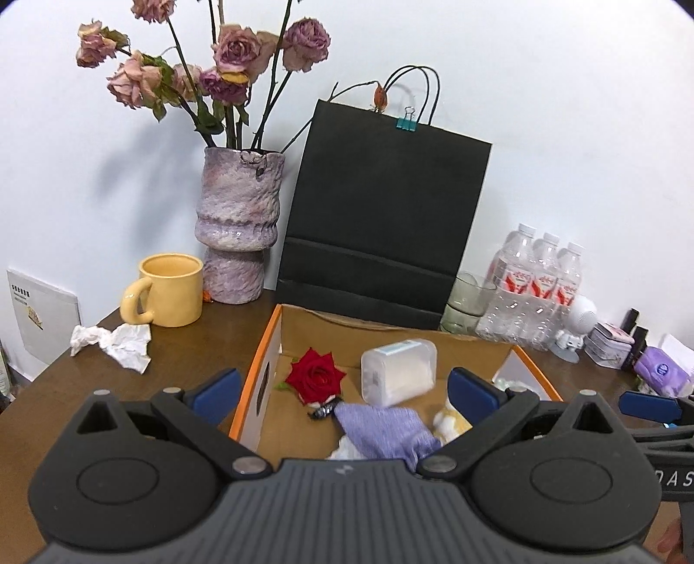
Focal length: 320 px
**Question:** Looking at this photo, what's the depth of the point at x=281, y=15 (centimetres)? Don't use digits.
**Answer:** forty-one centimetres

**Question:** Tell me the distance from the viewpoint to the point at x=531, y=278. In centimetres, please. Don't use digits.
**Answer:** fifty-two centimetres

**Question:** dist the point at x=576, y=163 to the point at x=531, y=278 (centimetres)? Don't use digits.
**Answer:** twenty-six centimetres

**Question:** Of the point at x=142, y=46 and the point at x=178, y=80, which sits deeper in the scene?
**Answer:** the point at x=142, y=46

